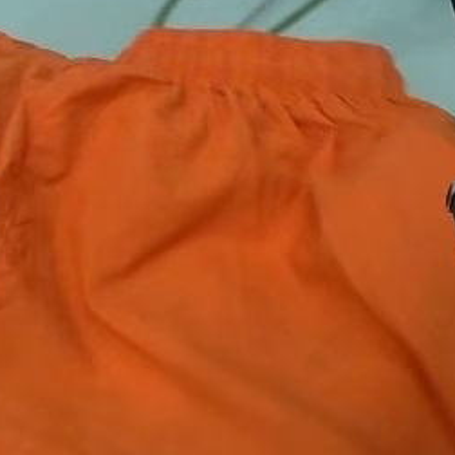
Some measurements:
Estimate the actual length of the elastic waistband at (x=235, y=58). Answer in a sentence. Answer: The maximum extent of the elastic waistband at (x=235, y=58) is roughly 0.125 metres.
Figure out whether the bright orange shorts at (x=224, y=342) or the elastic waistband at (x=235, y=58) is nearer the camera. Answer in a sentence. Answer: Looking at the elastic waistband at (x=235, y=58) and the bright orange shorts at (x=224, y=342), what sits nearer the lens is the bright orange shorts.
